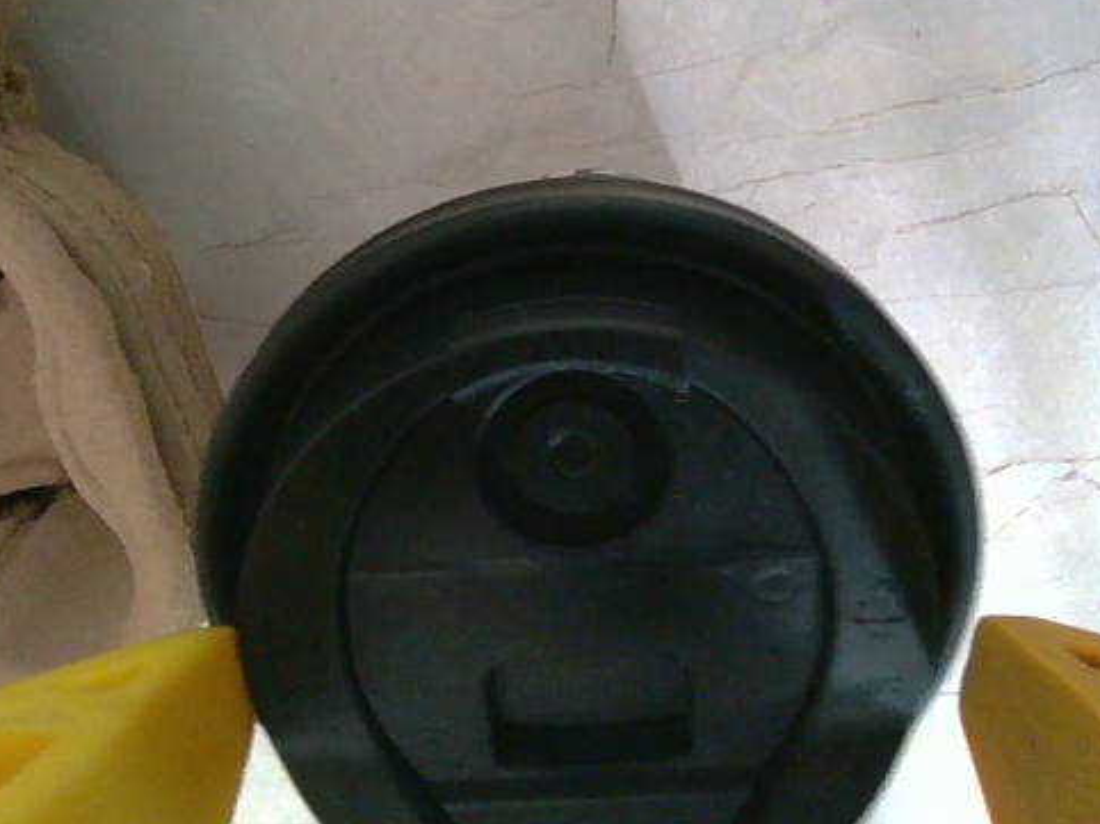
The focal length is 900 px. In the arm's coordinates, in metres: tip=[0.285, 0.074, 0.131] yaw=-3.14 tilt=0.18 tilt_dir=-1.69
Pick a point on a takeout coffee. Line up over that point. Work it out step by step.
Takeout coffee: at (592, 539)
Spot straight below the gripper: (603, 674)
Error right in the picture ≈ -0.001 m
Error up in the picture ≈ 0.017 m
Picture right, in the arm's axes = (cos(yaw), sin(yaw)) = (cos(-3.14), sin(-3.14)) = (-1.000, -0.002)
Picture up, in the arm's axes = (-sin(yaw), cos(yaw)) = (0.002, -1.000)
Move = error right × picture right + error up × picture up = -0.001 × (-1.000, -0.002) + 0.017 × (0.002, -1.000) = (0.001, -0.017) m
Goal = tip + move = (0.285, 0.074) + (0.001, -0.017) = (0.286, 0.057) m
Distance to move = √(0.001² + (-0.017)²) = 0.017 m
Lined up before the move (within 0.02 m)? 0.017 < 0.02, so yes
